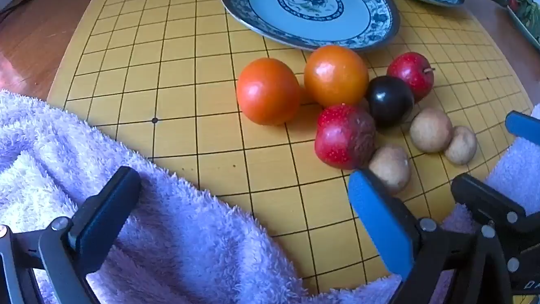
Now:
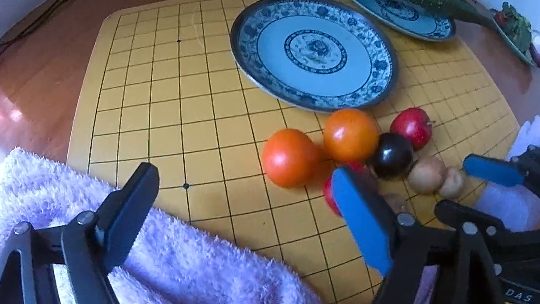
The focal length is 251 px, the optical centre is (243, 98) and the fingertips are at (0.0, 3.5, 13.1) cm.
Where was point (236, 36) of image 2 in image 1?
out of view
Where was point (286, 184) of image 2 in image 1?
[260, 119]
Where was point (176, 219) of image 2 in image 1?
[136, 153]
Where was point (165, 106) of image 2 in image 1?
[148, 46]
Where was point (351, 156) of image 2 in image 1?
[337, 96]
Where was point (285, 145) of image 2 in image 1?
[260, 75]
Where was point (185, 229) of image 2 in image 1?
[143, 165]
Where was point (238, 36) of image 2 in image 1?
out of view
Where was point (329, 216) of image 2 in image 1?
[314, 166]
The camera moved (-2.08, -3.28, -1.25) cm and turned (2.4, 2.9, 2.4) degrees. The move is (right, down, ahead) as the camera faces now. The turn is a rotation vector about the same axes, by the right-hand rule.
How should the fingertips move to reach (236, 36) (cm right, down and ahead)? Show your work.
In image 1: out of view, so can't triangulate
Depth by eye ≈ 20.4 cm
Right of the camera ≈ -0.5 cm
Down from the camera ≈ -5.2 cm
From the fingertips = (right, down, depth) − fingertips = (-0.5, -5.2, 20.4) − (0.0, 3.5, 13.1) = (-0.5, -8.7, 7.3) cm
If I closed now, would that point be between the fingertips? no
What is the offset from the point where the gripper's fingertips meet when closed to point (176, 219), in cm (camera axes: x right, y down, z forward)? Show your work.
In image 1: (136, 153)
Lens distortion: noticeable, but triangulation still works here
Without the rotation = (136, 153) rotated by (-2.4, -2.9, -2.4) degrees = (122, 170)
Disparity in x = 122 − 176 = -54 px
Pixels from centre = 122 − 243 = -121 px
Depth = (focal length × move right − pixels from centre × move ahead) ÷ disparity = (251 × (-2.08) − (-121) × (-1.25)) ÷ (-54) = (-522.08 − 151.25) ÷ (-54) = -673.33 ÷ (-54) = 12.5 cm
Right of the camera ≈ -3.7 cm
Down from the camera ≈ 6.7 cm
From the fingertips = (right, down, depth) − fingertips = (-3.7, 6.7, 12.5) − (0.0, 3.5, 13.1) = (-3.7, 3.2, -0.6) cm
If I closed now, would that point be between the fingertips? no
